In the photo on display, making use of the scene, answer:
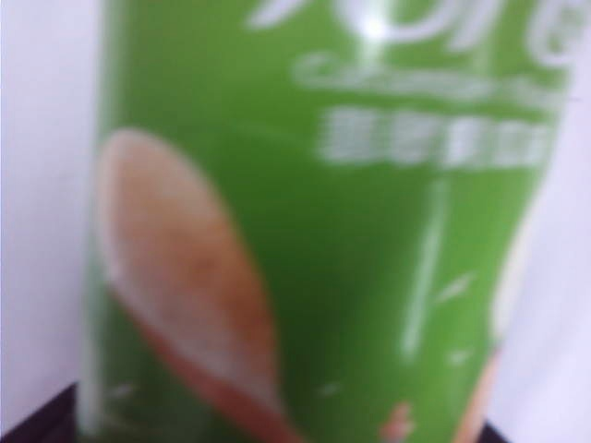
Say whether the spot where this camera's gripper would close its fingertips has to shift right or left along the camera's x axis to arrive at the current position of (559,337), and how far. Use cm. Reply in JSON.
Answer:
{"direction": "right", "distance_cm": 8.1}

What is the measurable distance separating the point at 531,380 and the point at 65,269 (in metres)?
0.130

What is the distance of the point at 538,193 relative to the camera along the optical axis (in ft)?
0.361

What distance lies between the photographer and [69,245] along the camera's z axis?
103 millimetres

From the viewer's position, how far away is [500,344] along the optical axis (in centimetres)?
11.8

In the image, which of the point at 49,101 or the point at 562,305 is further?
the point at 562,305

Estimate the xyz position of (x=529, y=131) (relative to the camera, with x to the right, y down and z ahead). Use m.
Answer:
(0.057, -0.023, 0.107)

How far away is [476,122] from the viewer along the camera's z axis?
0.344ft

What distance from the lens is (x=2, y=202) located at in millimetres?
100

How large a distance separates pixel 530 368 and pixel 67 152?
0.443ft

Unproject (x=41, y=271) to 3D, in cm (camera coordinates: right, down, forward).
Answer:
(-6.5, 1.2, 10.4)

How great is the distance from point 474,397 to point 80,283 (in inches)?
4.38

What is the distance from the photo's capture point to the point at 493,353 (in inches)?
4.68

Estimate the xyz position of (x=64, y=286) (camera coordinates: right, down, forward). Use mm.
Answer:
(-60, 16, 105)

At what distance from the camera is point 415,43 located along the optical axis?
0.324 ft

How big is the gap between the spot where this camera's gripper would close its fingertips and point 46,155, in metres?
0.074

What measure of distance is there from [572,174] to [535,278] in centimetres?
2.9

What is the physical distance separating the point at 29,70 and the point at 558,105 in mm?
126

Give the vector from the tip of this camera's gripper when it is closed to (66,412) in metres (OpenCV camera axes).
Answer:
(-0.037, -0.001, -0.013)

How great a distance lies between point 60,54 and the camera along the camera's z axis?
0.310 ft

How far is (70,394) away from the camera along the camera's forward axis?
0.085 meters
